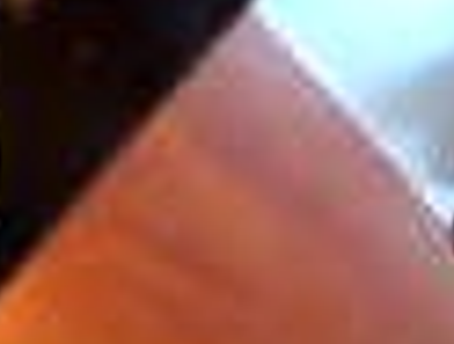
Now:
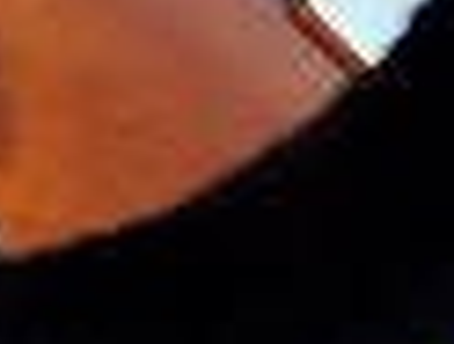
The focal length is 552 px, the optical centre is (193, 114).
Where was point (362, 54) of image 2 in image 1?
out of view
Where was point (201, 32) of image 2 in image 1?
[391, 266]
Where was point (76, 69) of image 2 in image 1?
[298, 299]
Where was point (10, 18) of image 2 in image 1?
[249, 250]
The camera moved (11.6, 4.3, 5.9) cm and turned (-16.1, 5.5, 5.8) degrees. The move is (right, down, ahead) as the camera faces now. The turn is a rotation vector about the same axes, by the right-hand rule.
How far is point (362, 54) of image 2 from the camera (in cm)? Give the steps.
Same point in image 1: out of view, so can't triangulate
Depth ≈ 44.7 cm
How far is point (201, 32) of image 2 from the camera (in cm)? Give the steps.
Same point in image 1: (391, 266)
Lens distortion: too large to triangulate
Depth ≈ 39.1 cm
